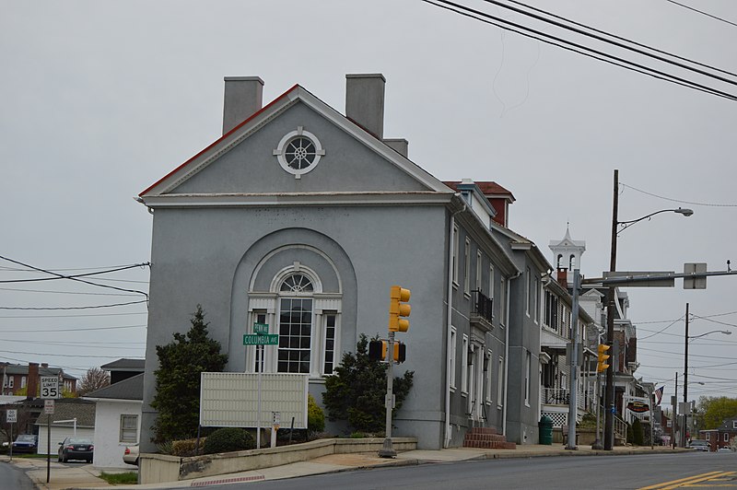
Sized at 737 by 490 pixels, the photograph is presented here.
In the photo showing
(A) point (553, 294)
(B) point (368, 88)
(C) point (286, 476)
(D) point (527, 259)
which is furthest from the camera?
(A) point (553, 294)

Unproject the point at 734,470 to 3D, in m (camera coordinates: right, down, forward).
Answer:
(7.45, 4.58, 22.28)

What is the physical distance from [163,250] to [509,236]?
1500 centimetres

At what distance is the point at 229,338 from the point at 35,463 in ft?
69.4

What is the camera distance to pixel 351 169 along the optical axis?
105 feet

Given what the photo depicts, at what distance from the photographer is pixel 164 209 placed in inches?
1307

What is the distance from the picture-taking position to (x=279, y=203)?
32125 millimetres

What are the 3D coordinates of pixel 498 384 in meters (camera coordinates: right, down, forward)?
(4.94, 5.29, 41.53)

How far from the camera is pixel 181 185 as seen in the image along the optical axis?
33.2m

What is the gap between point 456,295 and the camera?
33125 mm

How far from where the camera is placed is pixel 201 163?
32.8 metres

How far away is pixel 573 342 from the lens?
125ft

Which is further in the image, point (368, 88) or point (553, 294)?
point (553, 294)

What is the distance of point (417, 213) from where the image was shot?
31.4 meters

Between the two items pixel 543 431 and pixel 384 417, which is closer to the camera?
pixel 384 417

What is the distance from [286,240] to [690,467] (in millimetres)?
13833

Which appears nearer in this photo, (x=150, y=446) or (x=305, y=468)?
(x=305, y=468)

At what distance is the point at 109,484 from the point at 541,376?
24991 mm

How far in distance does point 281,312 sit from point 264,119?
5.75 m

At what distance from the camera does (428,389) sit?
30.6 meters

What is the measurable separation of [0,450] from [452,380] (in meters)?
45.4

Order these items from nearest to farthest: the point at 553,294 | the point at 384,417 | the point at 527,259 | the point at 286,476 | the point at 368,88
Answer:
the point at 286,476, the point at 384,417, the point at 368,88, the point at 527,259, the point at 553,294

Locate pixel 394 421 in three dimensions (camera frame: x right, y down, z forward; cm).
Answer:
(73, 491, 3052)
